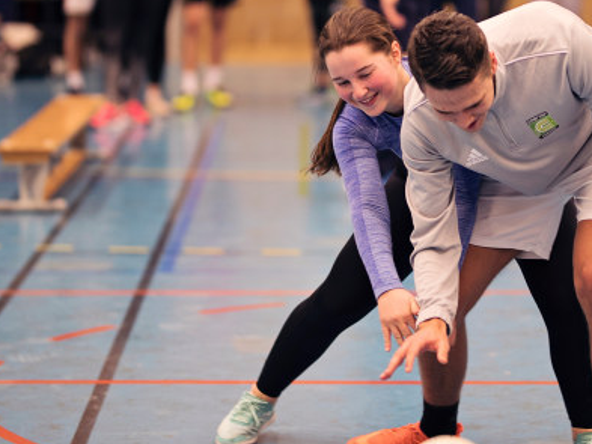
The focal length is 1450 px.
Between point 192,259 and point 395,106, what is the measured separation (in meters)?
2.94

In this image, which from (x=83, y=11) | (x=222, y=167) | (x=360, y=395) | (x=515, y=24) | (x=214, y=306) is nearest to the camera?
(x=515, y=24)

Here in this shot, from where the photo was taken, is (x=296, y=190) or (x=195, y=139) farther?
(x=195, y=139)

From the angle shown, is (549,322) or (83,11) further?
(83,11)

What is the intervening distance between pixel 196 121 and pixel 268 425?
6978 mm

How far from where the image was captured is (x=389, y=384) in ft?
15.2

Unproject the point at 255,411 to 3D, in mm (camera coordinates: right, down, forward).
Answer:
(-113, 528, 4046)

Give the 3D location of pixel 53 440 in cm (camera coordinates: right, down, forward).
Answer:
(-67, 61, 408)

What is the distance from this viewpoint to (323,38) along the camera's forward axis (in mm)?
3500

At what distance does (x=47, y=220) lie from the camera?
730 centimetres

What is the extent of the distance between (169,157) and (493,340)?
14.9 ft

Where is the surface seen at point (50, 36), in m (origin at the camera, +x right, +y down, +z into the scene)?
(-2.44, -1.84, 14.54)

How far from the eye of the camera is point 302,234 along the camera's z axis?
6.95 m

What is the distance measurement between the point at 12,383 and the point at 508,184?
1854 millimetres

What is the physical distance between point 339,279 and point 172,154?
565 cm

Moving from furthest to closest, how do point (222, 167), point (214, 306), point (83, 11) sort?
point (83, 11), point (222, 167), point (214, 306)

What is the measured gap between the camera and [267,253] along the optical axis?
257 inches

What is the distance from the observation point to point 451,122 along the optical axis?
3.31 meters

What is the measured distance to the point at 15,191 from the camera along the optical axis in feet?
26.7

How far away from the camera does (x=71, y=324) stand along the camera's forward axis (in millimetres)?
5344

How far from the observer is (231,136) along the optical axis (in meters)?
10.2

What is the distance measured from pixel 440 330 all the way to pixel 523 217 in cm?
43

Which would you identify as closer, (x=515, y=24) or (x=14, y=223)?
(x=515, y=24)
